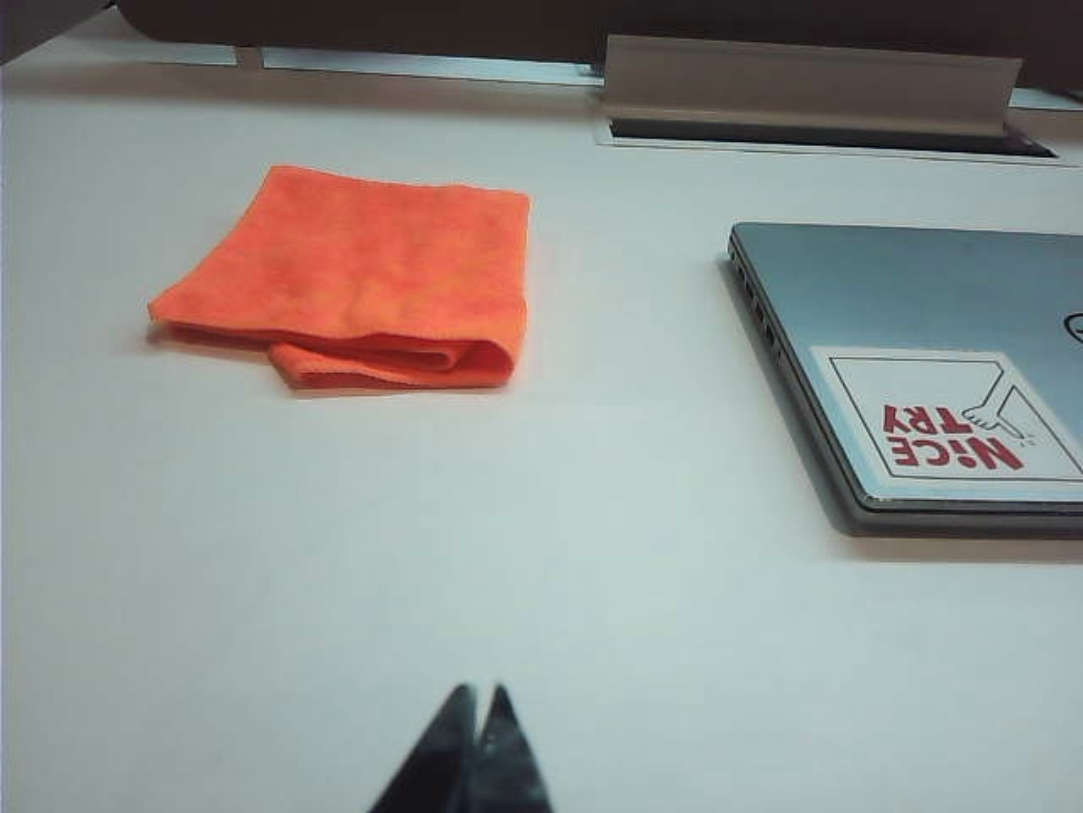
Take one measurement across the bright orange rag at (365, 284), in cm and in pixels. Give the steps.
Physical span ~ 16.2 cm
Edges: (198, 266), (523, 302)
Span in pixels = sqrt((523 - 198)**2 + (302 - 266)**2) = 327 px
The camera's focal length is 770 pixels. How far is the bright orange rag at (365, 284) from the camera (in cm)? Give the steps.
Distance from the camera = focal length * physical span / span in pixels = 770 * 16.2 / 327 = 38.1 cm
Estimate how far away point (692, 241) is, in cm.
47.5
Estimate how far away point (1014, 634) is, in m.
0.254
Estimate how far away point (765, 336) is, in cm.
38.0
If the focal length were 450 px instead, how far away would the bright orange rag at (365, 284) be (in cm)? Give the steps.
Distance from the camera = focal length * physical span / span in pixels = 450 * 16.2 / 327 = 22.3 cm
